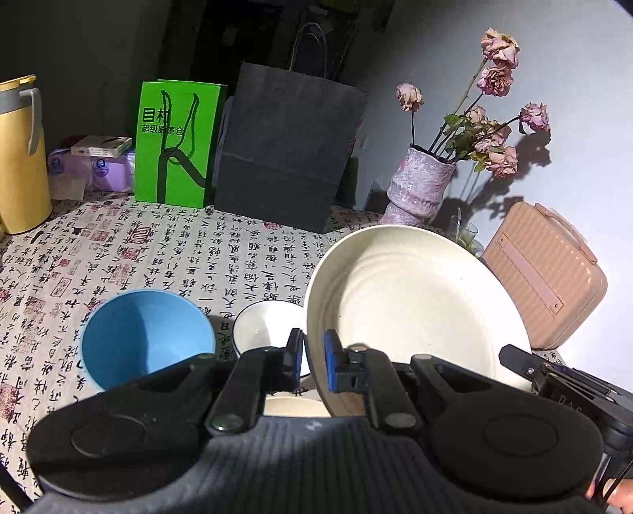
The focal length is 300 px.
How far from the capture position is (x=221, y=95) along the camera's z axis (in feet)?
1.688

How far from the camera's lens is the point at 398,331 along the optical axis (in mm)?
204

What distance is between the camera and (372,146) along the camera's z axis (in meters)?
1.856

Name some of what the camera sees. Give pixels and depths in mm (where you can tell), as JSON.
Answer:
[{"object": "black bag", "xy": [285, 146], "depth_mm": 575}, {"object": "calligraphy-print cloth", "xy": [158, 253], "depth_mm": 482}, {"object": "large cream plate", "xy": [412, 301], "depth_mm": 221}, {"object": "blue bowl", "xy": [146, 336], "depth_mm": 330}, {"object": "green bag", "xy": [176, 142], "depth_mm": 543}, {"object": "yellow flask", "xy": [20, 166]}]

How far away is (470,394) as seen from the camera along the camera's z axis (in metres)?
0.064

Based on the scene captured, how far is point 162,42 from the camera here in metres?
2.371

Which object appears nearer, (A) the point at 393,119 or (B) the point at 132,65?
(A) the point at 393,119

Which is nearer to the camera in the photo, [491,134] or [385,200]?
[491,134]

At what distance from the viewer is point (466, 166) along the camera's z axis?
99.0 centimetres

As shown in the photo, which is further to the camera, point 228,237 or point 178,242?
point 228,237

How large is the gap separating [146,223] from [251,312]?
347mm

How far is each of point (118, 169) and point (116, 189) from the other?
5.6cm

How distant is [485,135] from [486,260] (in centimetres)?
32.3

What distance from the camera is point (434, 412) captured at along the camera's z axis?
66 millimetres

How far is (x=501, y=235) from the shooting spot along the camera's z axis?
650mm

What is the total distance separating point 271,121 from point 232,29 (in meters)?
4.254

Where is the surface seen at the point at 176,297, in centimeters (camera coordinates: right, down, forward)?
(-16.6, 4.2, 32.4)

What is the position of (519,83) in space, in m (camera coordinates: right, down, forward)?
(0.698, -0.614, 0.685)
